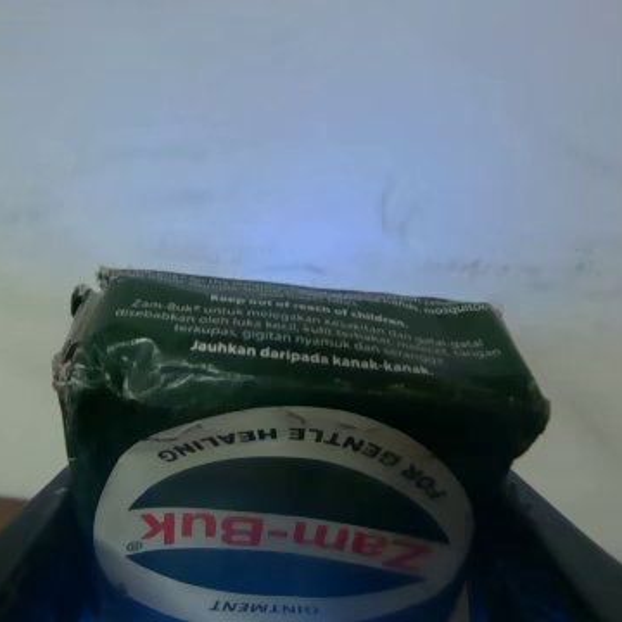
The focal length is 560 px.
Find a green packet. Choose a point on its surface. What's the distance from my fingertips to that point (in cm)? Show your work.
Where the fingertips would meet: at (264, 514), depth ≈ 9.5 cm
Green packet: at (303, 422), depth ≈ 6.6 cm
Ahead = object depth − fingertip depth = 6.6 − 9.5 = -2.9 cm
Right of the fingertips ≈ 0.5 cm
Down from the fingertips ≈ -2.1 cm
Distance = √(ahead² + right² + down²) = √((-2.9)² + 0.5² + (-2.1)²) = 3.6 cm
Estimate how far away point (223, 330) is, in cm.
7.2
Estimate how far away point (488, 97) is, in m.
0.17
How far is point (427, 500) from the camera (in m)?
0.07
